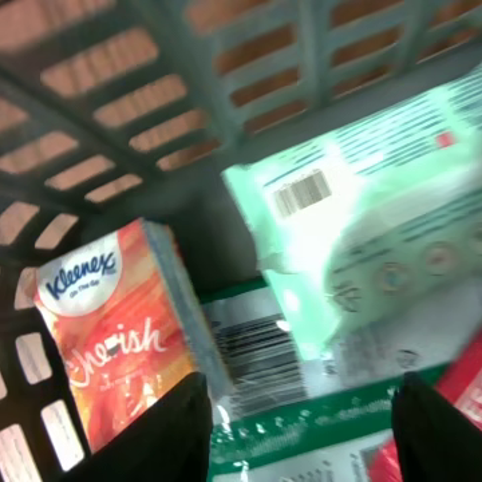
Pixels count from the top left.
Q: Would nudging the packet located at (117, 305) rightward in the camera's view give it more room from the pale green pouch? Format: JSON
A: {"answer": "no"}
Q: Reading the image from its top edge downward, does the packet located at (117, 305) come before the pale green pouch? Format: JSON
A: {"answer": "no"}
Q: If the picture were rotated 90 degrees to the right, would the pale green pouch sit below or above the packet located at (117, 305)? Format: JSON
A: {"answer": "below"}
